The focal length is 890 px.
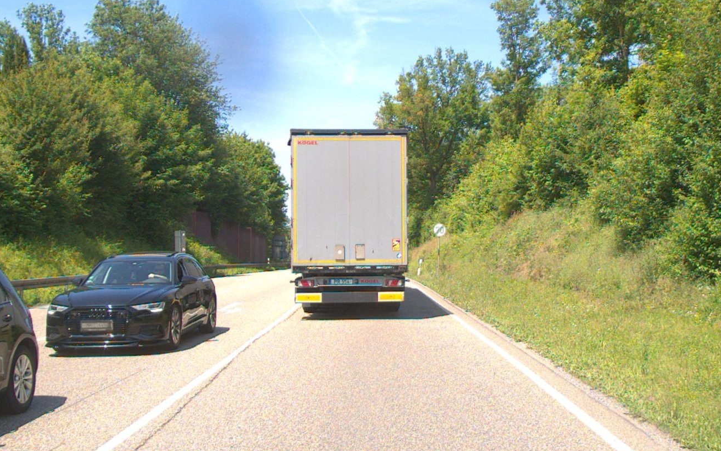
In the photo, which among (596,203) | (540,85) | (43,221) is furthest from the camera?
(540,85)

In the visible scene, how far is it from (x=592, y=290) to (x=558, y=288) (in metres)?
2.11

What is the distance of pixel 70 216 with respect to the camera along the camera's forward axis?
45390 millimetres

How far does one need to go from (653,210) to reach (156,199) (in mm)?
40103

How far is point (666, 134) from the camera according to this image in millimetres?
21047

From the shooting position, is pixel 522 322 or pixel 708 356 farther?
pixel 522 322

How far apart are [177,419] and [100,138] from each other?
143 feet

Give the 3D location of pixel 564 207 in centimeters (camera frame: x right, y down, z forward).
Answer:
(690, -58, 2998)

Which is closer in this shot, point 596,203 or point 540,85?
point 596,203

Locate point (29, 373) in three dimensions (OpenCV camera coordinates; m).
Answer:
(-3.21, 1.37, 8.77)

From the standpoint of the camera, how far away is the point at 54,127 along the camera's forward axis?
40.2m

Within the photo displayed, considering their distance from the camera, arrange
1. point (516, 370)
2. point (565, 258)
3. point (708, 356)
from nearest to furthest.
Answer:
point (516, 370) < point (708, 356) < point (565, 258)

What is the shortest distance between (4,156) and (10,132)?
0.89m

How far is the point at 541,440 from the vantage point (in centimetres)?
673

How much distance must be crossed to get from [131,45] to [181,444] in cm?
7408

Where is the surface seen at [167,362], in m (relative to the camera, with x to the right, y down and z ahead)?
(-2.58, 1.75, 12.04)

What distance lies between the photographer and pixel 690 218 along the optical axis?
60.3ft

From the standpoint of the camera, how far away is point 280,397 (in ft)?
29.7

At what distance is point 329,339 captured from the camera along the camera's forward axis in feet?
48.5

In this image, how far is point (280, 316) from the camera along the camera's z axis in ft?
65.5

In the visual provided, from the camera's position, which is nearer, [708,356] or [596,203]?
[708,356]

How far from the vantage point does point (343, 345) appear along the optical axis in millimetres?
13760

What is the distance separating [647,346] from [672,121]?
35.3ft
